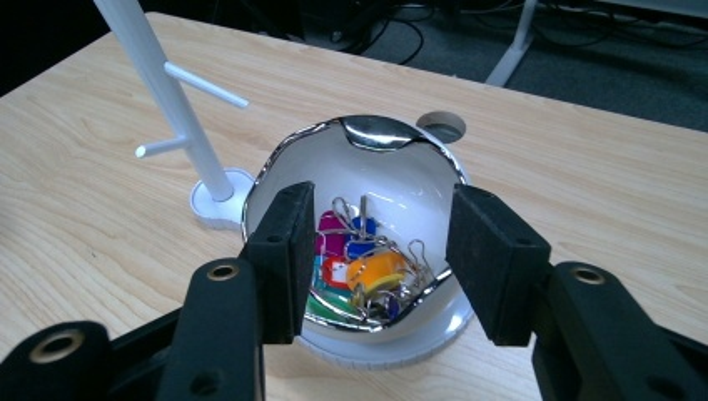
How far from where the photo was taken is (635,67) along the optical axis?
1.376 metres

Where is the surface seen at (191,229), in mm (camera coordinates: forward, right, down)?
(317, -142, 26)

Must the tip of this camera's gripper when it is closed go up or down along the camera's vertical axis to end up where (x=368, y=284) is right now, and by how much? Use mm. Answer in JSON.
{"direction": "down", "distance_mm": 43}

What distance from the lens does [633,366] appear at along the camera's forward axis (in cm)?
4.8

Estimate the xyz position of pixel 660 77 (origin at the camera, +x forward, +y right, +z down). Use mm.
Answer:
(1330, 1133, -452)

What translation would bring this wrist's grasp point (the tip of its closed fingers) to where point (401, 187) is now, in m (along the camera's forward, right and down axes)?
(0.141, 0.025, -0.015)

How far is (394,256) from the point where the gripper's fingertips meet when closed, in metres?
0.131

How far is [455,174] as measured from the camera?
0.645 feet

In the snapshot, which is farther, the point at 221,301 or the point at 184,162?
the point at 184,162

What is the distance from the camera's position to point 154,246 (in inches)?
12.23

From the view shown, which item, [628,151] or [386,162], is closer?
[386,162]

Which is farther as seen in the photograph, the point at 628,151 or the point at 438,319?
the point at 628,151

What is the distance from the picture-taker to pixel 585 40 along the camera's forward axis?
150.3 centimetres

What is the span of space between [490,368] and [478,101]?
0.267m

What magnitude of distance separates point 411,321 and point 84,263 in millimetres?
288

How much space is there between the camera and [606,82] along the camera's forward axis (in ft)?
4.402

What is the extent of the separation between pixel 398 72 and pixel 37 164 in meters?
0.415

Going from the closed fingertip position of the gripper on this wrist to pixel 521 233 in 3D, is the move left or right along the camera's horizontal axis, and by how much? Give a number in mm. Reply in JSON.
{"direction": "right", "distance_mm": 26}

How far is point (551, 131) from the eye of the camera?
347 mm

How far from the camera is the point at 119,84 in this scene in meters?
0.473

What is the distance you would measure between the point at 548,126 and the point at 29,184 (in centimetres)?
53.2

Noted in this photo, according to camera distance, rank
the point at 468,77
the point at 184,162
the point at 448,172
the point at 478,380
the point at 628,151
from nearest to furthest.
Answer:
the point at 448,172, the point at 478,380, the point at 628,151, the point at 184,162, the point at 468,77

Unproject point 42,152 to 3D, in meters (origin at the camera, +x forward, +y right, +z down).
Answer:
(0.405, -0.349, -0.053)

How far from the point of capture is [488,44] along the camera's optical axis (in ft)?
5.109

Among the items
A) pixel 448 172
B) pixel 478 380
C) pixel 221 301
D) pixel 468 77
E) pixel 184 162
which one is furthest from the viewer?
pixel 468 77

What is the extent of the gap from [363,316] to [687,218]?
0.272m

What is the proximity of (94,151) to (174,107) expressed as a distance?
0.227 metres
